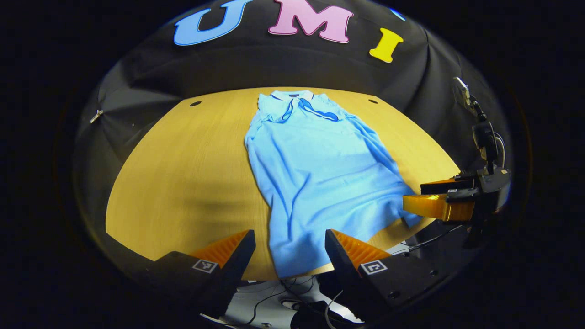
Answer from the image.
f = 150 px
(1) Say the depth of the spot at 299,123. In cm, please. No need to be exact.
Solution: Roughly 34 centimeters from the viewpoint.
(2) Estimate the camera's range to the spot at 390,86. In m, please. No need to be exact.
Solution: Somewhere near 0.59 meters.
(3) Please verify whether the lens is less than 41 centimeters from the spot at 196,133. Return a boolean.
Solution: true
